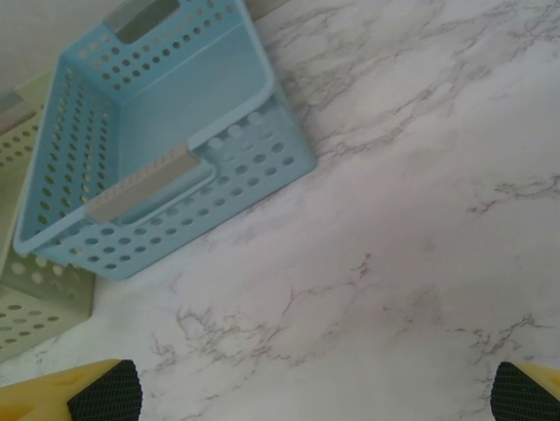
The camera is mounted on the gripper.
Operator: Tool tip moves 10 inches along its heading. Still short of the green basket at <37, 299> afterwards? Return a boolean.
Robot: false
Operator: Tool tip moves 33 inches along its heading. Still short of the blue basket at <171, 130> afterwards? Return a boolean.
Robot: false
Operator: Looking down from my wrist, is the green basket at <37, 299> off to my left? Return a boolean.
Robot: true
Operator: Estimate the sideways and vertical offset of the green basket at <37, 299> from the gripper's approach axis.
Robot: left: 0.200 metres; down: 0.100 metres
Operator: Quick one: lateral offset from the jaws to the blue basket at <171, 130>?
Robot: left: 0.151 metres
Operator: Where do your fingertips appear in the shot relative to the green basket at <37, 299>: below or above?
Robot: below
